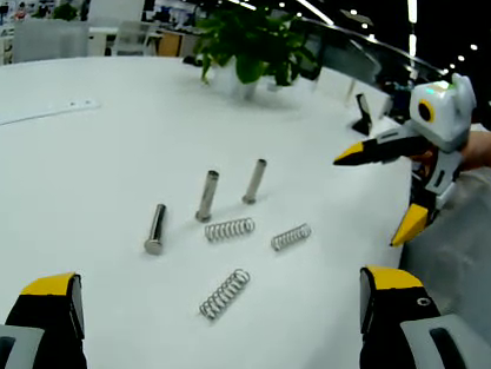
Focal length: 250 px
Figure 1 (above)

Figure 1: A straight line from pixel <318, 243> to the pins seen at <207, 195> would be 146 mm long.
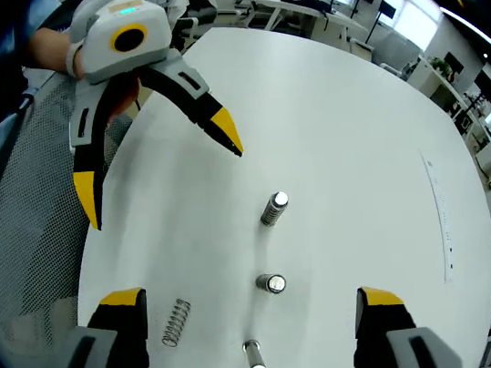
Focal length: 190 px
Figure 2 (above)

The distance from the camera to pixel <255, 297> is 169 mm.
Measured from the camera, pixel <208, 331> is 148 mm away.
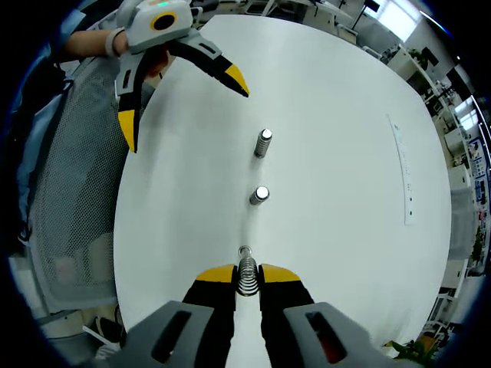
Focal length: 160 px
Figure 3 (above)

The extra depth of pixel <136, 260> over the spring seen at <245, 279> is 89 mm.
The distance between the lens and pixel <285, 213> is 222 mm.
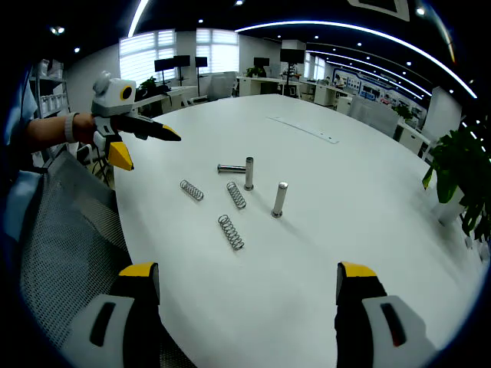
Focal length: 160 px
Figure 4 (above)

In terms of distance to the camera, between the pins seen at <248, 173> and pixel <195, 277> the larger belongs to the pins seen at <248, 173>.
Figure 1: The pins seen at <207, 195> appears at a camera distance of 250 mm.
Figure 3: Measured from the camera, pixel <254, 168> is 231 mm away.
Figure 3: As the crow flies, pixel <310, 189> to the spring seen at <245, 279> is 172 mm.
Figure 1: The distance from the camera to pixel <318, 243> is 290 mm.
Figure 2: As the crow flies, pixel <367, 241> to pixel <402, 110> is 429 mm.
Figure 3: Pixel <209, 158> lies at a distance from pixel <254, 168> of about 67 mm.
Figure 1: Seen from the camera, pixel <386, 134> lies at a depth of 313 mm.
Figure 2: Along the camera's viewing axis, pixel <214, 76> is 333 mm out.
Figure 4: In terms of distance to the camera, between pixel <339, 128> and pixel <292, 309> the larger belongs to pixel <339, 128>.
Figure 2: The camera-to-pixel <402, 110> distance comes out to 373 mm.
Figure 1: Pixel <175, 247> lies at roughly 228 mm from the camera.
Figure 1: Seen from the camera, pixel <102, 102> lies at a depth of 450 mm.
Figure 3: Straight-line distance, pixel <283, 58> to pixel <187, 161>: 334 mm.
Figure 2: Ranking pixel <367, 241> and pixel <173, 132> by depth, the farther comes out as pixel <173, 132>.
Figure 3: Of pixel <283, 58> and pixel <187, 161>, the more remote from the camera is pixel <283, 58>.
